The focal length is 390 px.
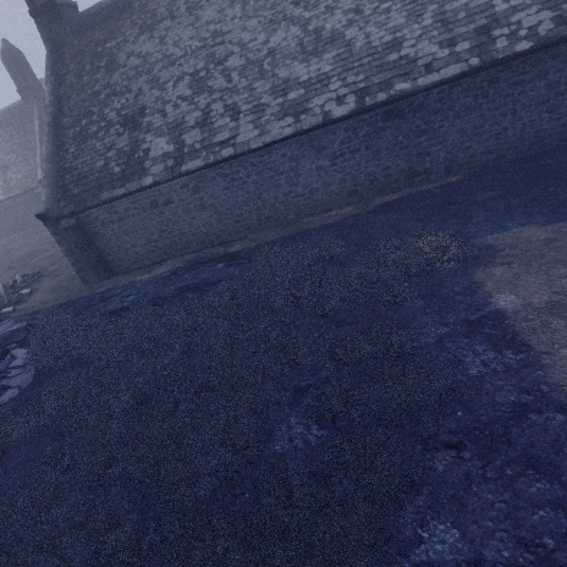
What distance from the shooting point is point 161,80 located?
14.6 metres

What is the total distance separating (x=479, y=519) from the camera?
181 inches

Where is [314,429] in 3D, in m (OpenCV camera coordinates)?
(0.49, 2.39, 6.28)

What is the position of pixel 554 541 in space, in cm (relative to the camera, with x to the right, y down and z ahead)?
(283, 274, 425)

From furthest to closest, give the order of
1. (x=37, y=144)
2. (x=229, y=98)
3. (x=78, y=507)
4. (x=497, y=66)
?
1. (x=37, y=144)
2. (x=229, y=98)
3. (x=497, y=66)
4. (x=78, y=507)

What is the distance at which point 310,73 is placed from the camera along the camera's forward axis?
13068 mm

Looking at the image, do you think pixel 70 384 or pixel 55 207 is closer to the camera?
pixel 70 384

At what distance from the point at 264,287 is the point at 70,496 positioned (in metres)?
6.11

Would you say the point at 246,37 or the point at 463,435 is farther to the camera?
the point at 246,37

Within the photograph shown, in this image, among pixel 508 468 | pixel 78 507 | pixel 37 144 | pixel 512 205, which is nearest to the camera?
pixel 508 468

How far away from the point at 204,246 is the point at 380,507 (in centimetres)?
1169

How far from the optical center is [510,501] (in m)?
4.69

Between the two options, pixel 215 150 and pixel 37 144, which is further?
pixel 37 144

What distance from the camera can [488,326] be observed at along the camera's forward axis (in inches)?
285

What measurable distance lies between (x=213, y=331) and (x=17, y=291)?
1382 cm

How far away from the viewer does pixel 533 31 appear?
11693mm

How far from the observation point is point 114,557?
4.99m

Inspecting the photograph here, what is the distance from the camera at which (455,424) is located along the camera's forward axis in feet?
18.2

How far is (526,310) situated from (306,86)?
9462mm

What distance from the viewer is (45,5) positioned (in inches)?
622

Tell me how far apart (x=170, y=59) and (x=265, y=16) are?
12.1 feet

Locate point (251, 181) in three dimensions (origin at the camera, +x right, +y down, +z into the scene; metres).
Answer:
(-1.17, -3.43, 13.61)

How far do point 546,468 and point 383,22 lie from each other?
1287 centimetres
